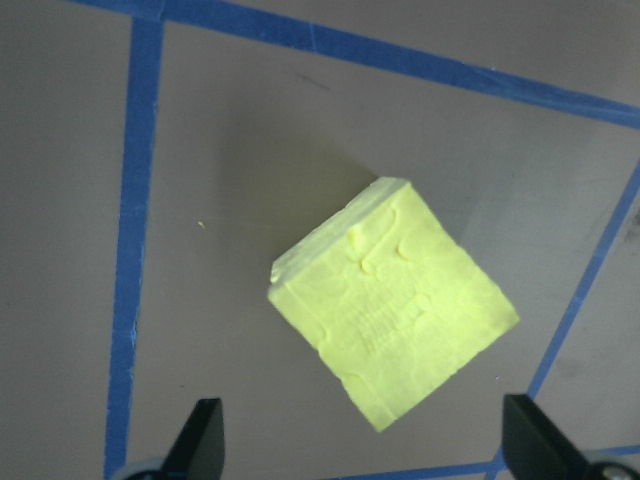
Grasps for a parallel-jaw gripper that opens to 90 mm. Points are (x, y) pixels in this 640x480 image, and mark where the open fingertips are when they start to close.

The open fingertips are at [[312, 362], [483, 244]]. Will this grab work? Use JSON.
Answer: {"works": true}

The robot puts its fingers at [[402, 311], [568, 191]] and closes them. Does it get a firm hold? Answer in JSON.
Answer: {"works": false, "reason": "finger_hits_object"}

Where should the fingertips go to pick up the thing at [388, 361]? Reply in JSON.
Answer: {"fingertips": [[287, 346], [467, 212]]}

